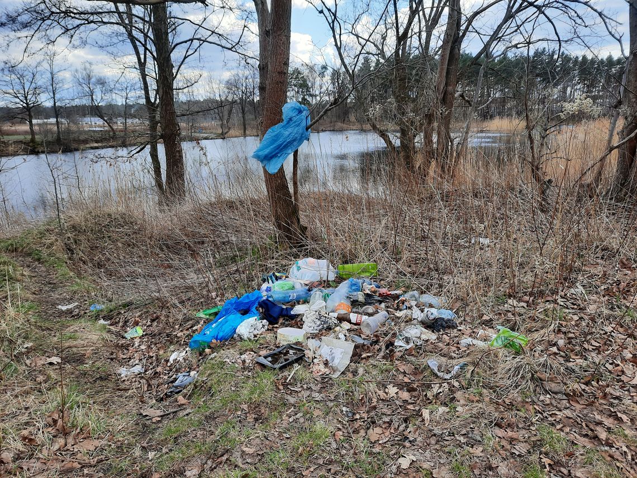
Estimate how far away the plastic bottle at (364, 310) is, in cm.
321.7
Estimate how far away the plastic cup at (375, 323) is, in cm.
299.4
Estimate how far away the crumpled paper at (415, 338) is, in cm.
285.5
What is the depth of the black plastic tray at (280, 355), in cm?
278.1
